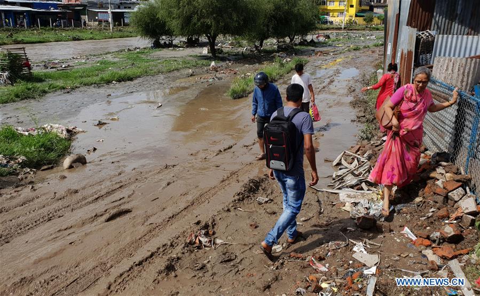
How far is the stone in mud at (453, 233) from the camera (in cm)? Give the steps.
Endpoints: (440, 233), (462, 233)
True size ≈ 22.9 cm
Size in the image = 462 - 440 = 22 px
Focal length ≈ 350 px
Depth = focal length · true size / size in the image = 350 · 22.9 / 22 = 364.3 cm
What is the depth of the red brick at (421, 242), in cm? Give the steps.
Endpoints: (413, 241), (431, 243)
True size ≈ 20.0 cm
Size in the image = √((431 - 413)² + (243 - 241)²) = 18 px
Depth = focal length · true size / size in the image = 350 · 20.0 / 18 = 388.9 cm
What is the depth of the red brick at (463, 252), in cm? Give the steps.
Endpoints: (453, 252), (471, 249)
True size ≈ 19.2 cm
Size in the image = √((471 - 453)² + (252 - 249)²) = 18 px
Depth = focal length · true size / size in the image = 350 · 19.2 / 18 = 373.3 cm
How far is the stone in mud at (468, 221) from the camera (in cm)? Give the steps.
Endpoints: (460, 220), (475, 220)
True size ≈ 16.8 cm
Size in the image = 475 - 460 = 15 px
Depth = focal length · true size / size in the image = 350 · 16.8 / 15 = 392.0 cm
